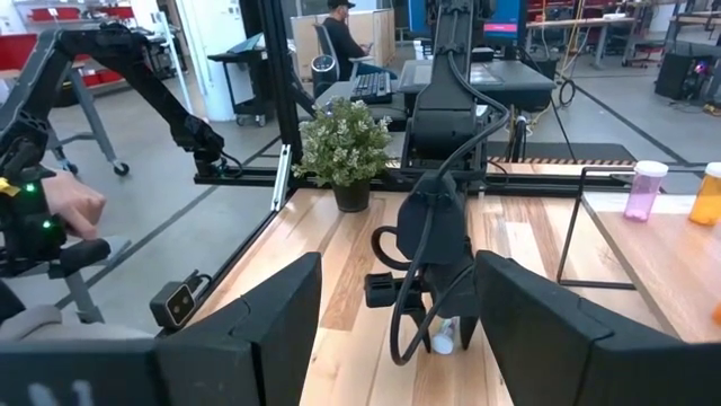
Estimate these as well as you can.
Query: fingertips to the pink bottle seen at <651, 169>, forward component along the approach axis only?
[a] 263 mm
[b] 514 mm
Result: [a]
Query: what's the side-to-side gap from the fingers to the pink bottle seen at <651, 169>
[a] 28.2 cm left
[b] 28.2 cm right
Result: [b]
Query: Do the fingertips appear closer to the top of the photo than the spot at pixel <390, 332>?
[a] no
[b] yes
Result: [b]
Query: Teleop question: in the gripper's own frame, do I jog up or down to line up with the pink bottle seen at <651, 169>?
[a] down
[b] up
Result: [a]
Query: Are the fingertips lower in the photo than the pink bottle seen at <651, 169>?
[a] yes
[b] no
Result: [a]
